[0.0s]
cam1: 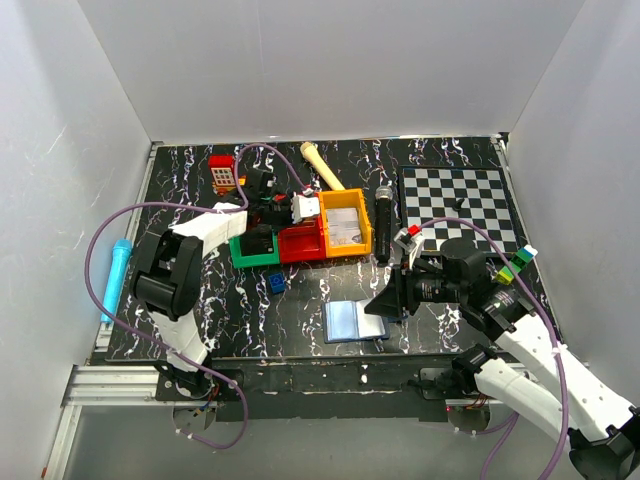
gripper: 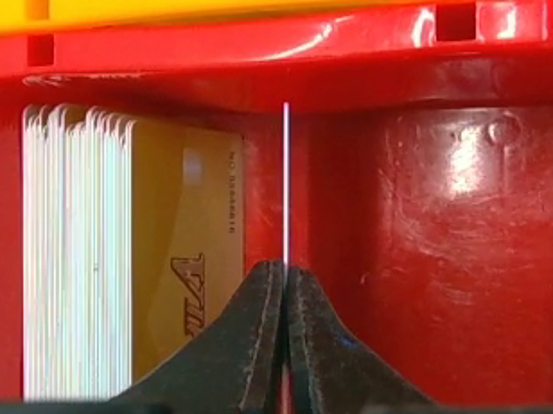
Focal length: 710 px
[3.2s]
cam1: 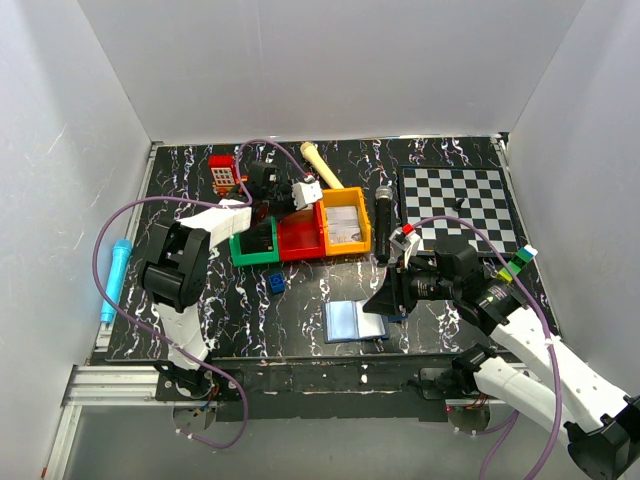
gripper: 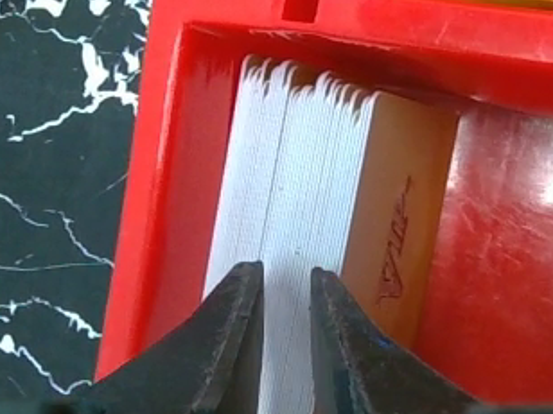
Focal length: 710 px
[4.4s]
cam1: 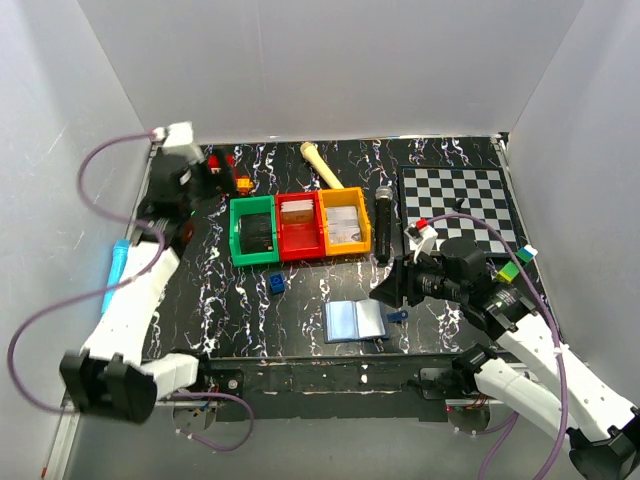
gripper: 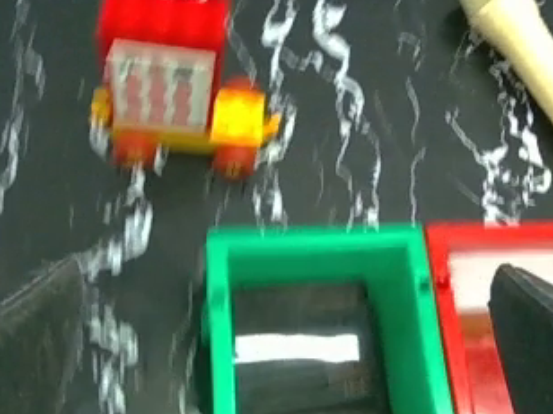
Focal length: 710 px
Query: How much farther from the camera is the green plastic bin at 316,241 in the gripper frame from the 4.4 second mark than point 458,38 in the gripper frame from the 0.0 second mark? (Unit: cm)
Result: 25.7
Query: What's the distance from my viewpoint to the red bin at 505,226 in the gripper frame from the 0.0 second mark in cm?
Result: 19.5
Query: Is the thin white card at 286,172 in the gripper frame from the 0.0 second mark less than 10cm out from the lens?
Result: No
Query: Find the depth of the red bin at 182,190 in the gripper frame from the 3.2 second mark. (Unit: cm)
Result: 16.3
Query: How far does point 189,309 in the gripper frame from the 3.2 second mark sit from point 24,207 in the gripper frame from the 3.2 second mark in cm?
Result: 12.7
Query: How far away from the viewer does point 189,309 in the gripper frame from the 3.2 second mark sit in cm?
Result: 17.2
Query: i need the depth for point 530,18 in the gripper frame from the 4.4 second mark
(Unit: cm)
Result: 50.9
